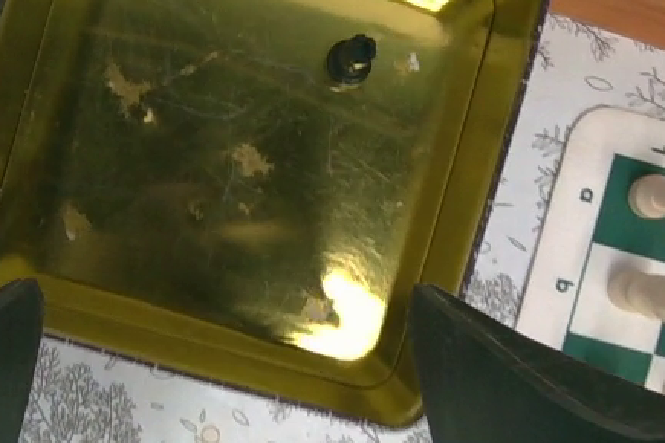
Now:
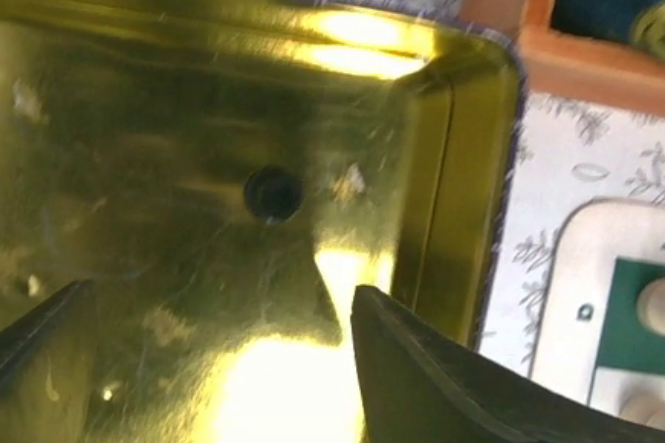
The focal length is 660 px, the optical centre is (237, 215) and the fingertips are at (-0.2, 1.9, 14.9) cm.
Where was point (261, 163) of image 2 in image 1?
[341, 38]
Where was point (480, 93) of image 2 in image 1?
out of view
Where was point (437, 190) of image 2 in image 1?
[480, 65]
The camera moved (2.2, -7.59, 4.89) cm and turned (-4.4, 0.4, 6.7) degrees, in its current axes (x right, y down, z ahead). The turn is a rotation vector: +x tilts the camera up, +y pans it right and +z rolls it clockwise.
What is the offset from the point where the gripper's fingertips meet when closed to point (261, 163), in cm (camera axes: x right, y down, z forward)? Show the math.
Match in image 1: (341, 38)
Lens distortion: small
With the camera's turn undone = (341, 38) rotated by (4.4, -0.4, -6.7) degrees = (314, -28)
Parallax in y = -28 − 163 = -191 px
Pixels from centre = -28 − 215 = -243 px
Depth = (focal length × move down − pixels from centre × move ahead) ÷ parallax = (660 × (-7.59) − (-243) × 4.89) ÷ (-191) = (-5009.4 − (-1188.27)) ÷ (-191) = -3821.13 ÷ (-191) = 20.0 cm
Right of the camera = (x − centre x) × depth ÷ focal length = (261 − 237) × 20.0 ÷ 660 = 0.7 cm
Down from the camera = (y − centre y) × depth ÷ focal length = (163 − 215) × 20.0 ÷ 660 = -1.6 cm
From the fingertips = (right, down, depth) − fingertips = (0.7, -1.6, 20.0) − (-0.2, 1.9, 14.9) = (0.9, -3.5, 5.1) cm
Would closing now pinch that exact spot? no
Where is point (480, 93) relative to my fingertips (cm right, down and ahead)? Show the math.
Match in image 1: out of view, so can't triangulate
Depth ≈ 16.8 cm
Right of the camera = (x − centre x) × depth ÷ focal length = (480 − 237) × 16.8 ÷ 660 = 6.2 cm
Down from the camera = (y − centre y) × depth ÷ focal length = (93 − 215) × 16.8 ÷ 660 = -3.1 cm
From the fingertips = (right, down, depth) − fingertips = (6.2, -3.1, 16.8) − (-0.2, 1.9, 14.9) = (6.4, -5.0, 1.9) cm
Would closing now pinch that exact spot? no
